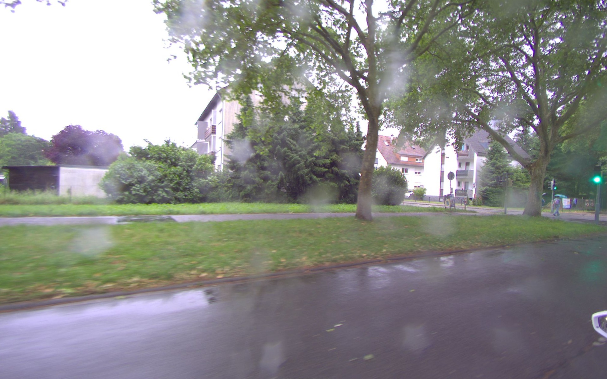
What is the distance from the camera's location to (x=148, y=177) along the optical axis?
20092mm

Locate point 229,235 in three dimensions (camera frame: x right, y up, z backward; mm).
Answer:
(-1948, -1070, -7988)

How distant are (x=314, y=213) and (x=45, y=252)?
1052cm

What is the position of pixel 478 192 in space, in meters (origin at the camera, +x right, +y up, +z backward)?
(23.52, -0.04, -42.35)

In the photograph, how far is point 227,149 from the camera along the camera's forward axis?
30.5 meters

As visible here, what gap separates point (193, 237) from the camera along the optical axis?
296 inches

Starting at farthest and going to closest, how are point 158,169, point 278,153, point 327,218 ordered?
point 278,153 → point 158,169 → point 327,218

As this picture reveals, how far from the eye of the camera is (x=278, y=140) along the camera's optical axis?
87.2 feet

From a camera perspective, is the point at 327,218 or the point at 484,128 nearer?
the point at 327,218

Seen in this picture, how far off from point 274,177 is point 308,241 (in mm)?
19826

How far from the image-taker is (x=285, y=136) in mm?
26998

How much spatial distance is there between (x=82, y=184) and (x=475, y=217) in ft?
86.3

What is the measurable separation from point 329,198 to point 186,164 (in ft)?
41.9

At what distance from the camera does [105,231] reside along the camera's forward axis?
25.5 feet

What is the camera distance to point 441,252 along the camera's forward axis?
7951 millimetres

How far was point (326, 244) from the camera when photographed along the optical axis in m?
7.57

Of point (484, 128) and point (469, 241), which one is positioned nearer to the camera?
point (469, 241)

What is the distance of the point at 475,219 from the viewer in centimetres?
1470

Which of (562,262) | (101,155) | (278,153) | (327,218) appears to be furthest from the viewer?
(101,155)

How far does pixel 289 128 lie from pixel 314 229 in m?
19.6

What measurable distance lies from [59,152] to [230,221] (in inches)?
1800

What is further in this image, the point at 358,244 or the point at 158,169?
the point at 158,169

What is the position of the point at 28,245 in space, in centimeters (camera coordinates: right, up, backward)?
(-532, -99, -597)
